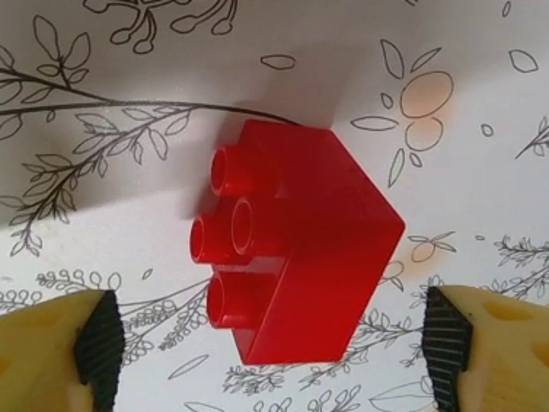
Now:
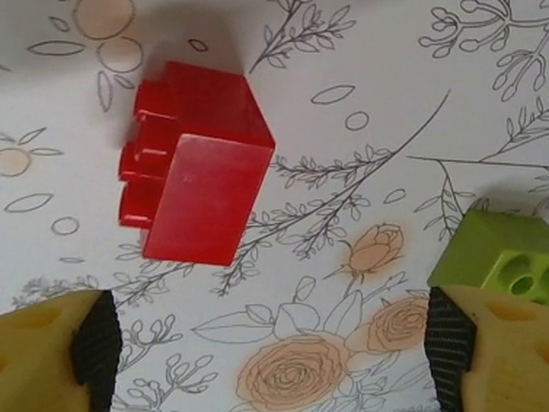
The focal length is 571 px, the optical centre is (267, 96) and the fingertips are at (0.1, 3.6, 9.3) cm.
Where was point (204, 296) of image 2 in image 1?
[392, 367]
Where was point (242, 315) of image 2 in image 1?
[416, 385]
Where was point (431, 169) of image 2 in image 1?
out of view
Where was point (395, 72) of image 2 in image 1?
out of view
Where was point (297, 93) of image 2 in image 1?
[543, 180]
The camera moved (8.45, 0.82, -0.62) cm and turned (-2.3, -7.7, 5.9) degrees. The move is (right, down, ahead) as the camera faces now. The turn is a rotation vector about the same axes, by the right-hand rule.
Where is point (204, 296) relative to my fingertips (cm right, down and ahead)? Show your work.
In image 1: (392, 367)
Lens distortion: small
Without the rotation = (392, 367) rotated by (2.3, 7.7, -5.9) degrees = (499, 332)
Parallax in x = 499 - 204 = 295 px
Pixels from centre = 499 - 267 = 232 px
Depth = (focal length × move right - pixels from centre × move ahead) / parallax = (571 × 8.45 - 232 × (-0.62)) / 295 = (4824.95 - (-143.84)) / 295 = 4968.79 / 295 = 16.8 cm
Right of the camera = (x - centre x) × depth / focal length = (204 - 267) × 16.8 / 571 = -1.9 cm
Down from the camera = (y - centre y) × depth / focal length = (296 - 96) × 16.8 / 571 = 5.9 cm
Offset = (right, down, depth) - fingertips = (-1.9, 5.9, 16.8) - (0.1, 3.6, 9.3) = (-2.0, 2.3, 7.5) cm
Is that point where the fingertips would close? no
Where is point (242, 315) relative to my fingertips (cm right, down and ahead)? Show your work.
In image 1: (416, 385)
Lens distortion: small
Without the rotation = (416, 385) rotated by (2.3, 7.7, -5.9) degrees = (527, 349)
Parallax in x = 527 - 242 = 285 px
Pixels from centre = 527 - 267 = 260 px
Depth = (focal length × move right - pixels from centre × move ahead) / parallax = (571 × 8.45 - 260 × (-0.62)) / 285 = (4824.95 - (-161.2)) / 285 = 4986.15 / 285 = 17.5 cm
Right of the camera = (x - centre x) × depth / focal length = (242 - 267) × 17.5 / 571 = -0.8 cm
Down from the camera = (y - centre y) × depth / focal length = (315 - 96) × 17.5 / 571 = 6.7 cm
Offset = (right, down, depth) - fingertips = (-0.8, 6.7, 17.5) - (0.1, 3.6, 9.3) = (-0.9, 3.1, 8.2) cm
Is that point where the fingertips would close? no
